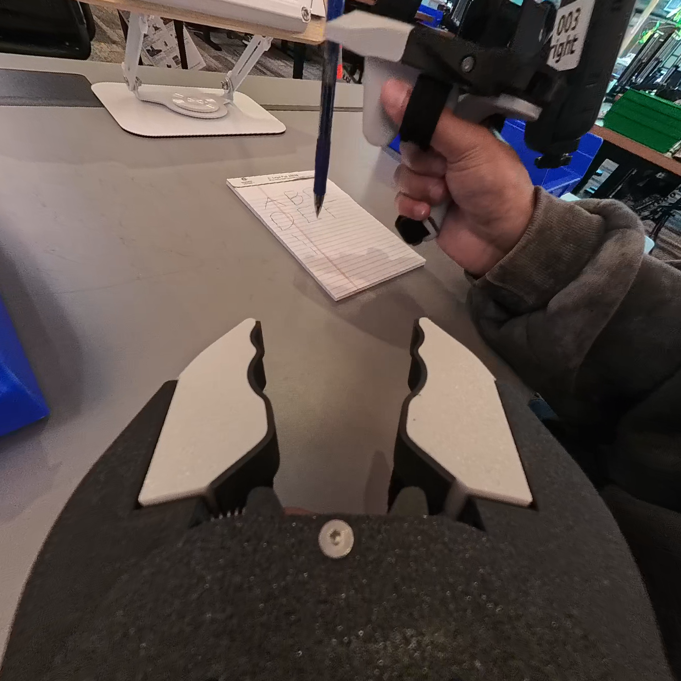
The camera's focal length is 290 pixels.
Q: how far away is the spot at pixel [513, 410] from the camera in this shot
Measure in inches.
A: Roughly 3.1 in from the viewpoint.
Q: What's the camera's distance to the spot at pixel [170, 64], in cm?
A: The spot at pixel [170, 64] sits about 175.9 cm away.
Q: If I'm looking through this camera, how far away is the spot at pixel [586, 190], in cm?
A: It's 278.9 cm away.
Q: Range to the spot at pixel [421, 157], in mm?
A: Roughly 208 mm.
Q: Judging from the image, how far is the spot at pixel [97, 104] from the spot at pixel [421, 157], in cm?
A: 44.1 cm or so.
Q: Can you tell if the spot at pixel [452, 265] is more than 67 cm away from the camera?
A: no
